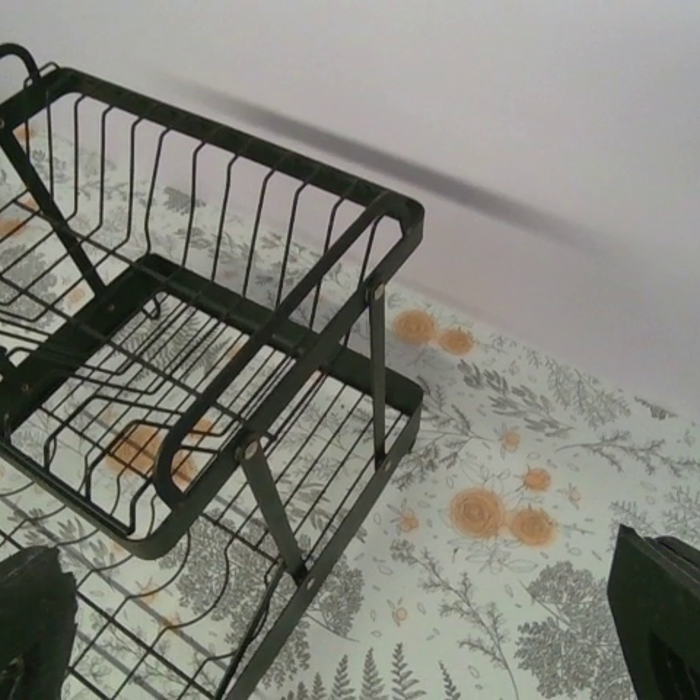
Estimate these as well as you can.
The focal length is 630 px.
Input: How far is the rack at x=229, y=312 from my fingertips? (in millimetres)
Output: 437 mm.
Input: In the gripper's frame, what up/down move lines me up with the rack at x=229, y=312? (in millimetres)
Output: Down 118 mm.
